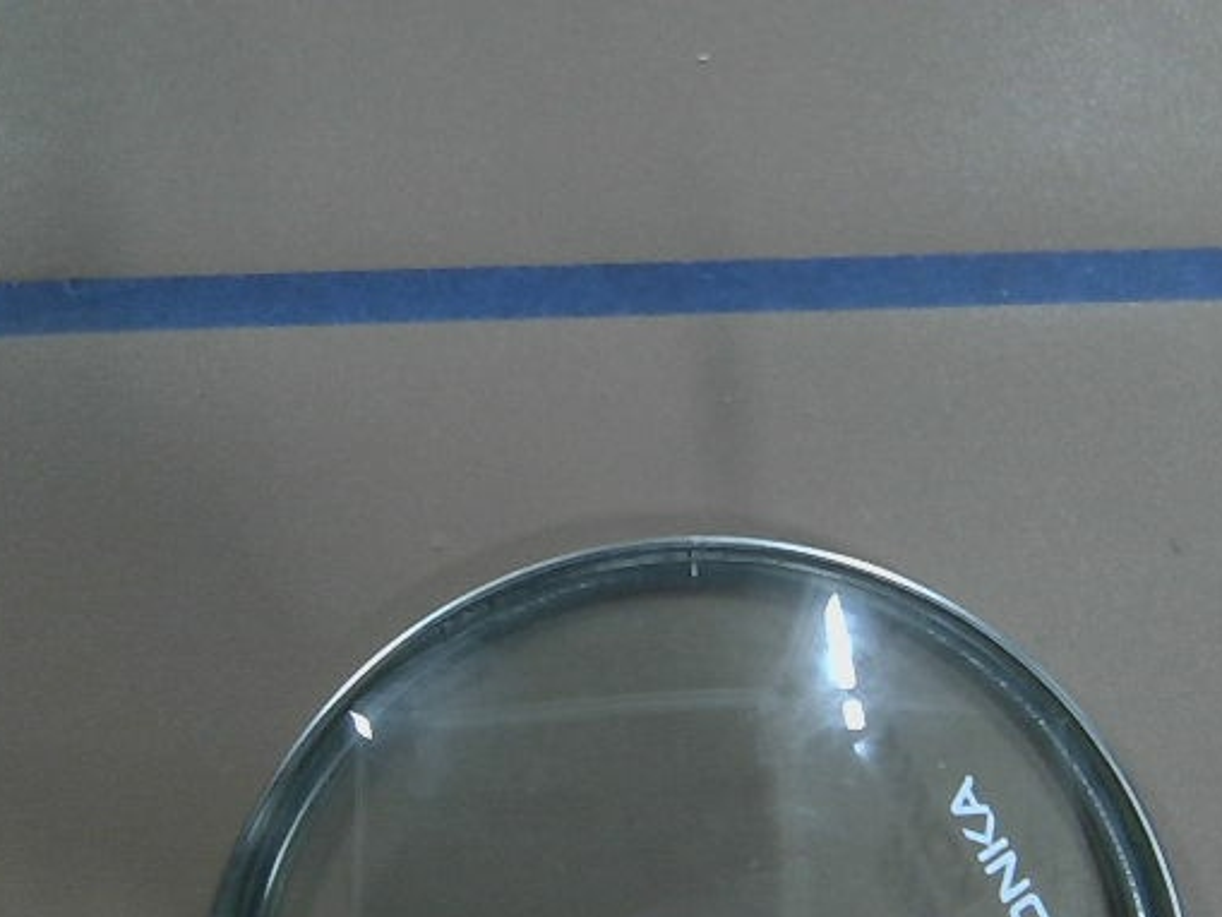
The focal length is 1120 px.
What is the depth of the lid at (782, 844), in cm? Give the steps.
Physical size ≈ 16.5 cm
Opposite edges: (238, 844), (1153, 844)
Size in pixels = 1153 − 238 = 915 px
Distance = focal length × physical size ÷ size in pixels = 1120 × 16.5 ÷ 915 = 20.2 cm
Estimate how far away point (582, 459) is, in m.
0.205
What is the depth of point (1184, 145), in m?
0.211
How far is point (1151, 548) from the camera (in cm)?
20.9
